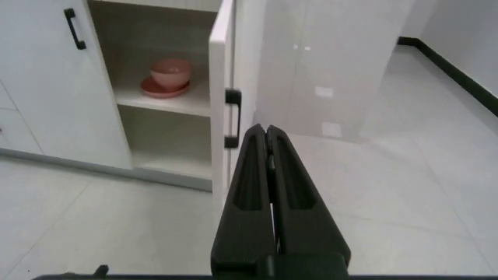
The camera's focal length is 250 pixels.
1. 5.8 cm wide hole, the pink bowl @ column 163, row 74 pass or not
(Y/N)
N
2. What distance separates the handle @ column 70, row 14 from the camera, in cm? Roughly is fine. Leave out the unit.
66
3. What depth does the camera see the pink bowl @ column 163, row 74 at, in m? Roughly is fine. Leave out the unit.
0.84
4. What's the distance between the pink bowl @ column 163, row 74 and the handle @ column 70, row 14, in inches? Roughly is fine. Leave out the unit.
11
